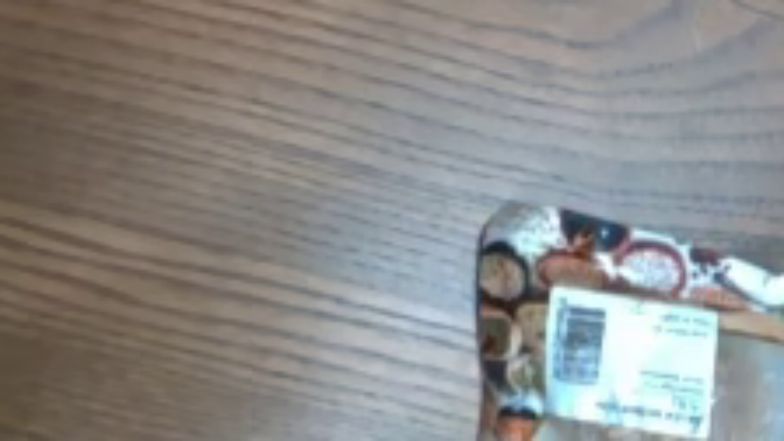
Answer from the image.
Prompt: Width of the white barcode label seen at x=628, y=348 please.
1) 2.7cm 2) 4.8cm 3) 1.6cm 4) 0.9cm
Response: 2

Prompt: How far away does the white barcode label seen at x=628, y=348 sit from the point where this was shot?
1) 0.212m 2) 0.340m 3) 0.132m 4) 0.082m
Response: 2

